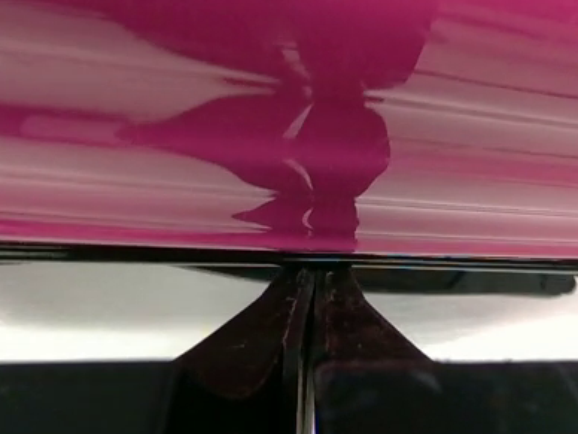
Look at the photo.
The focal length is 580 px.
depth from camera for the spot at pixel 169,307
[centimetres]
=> around 26.3 centimetres
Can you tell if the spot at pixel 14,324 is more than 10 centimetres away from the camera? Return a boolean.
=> true
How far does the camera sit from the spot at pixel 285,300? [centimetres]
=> around 10.8 centimetres
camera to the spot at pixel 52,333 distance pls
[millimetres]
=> around 251 millimetres
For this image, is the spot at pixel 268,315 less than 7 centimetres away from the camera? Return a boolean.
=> false
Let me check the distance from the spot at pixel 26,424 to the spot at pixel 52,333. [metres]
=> around 0.236 metres
